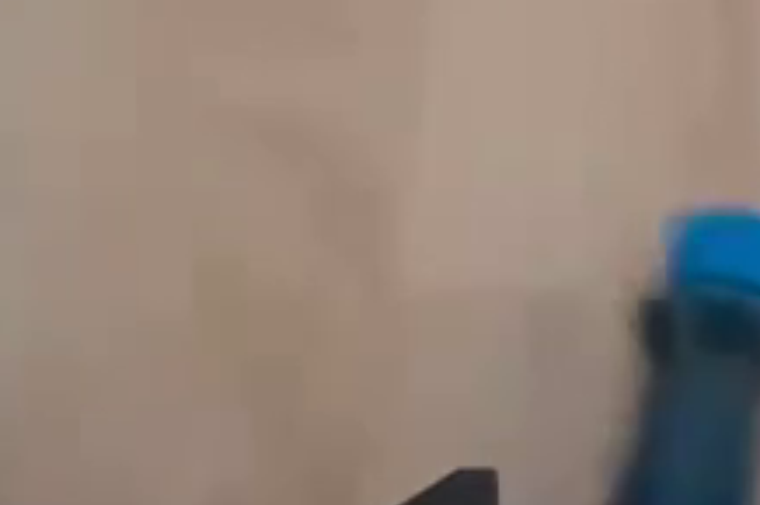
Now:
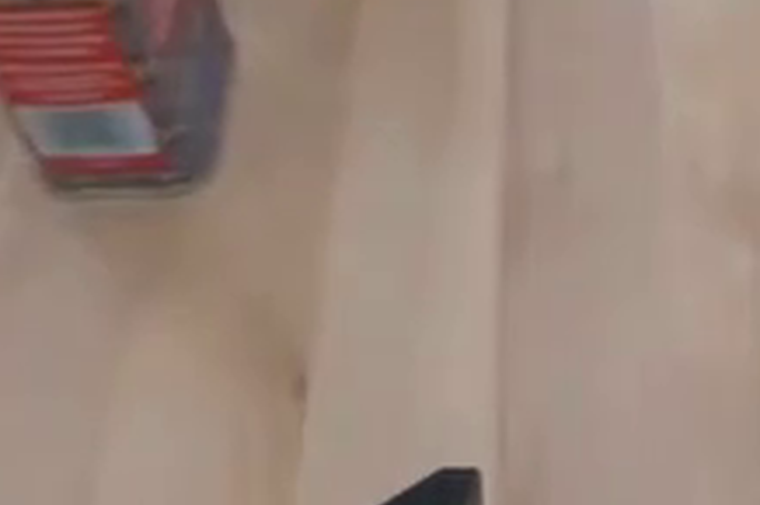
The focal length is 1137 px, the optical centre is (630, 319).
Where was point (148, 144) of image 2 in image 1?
out of view
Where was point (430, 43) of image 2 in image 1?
out of view
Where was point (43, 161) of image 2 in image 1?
out of view
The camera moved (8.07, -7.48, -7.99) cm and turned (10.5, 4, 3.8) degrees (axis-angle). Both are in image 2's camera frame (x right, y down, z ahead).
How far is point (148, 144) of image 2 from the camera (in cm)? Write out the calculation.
Match in image 1: out of view, so can't triangulate
Depth ≈ 28.9 cm
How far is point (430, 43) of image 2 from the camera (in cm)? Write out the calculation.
Match in image 1: out of view, so can't triangulate
Depth ≈ 34.5 cm
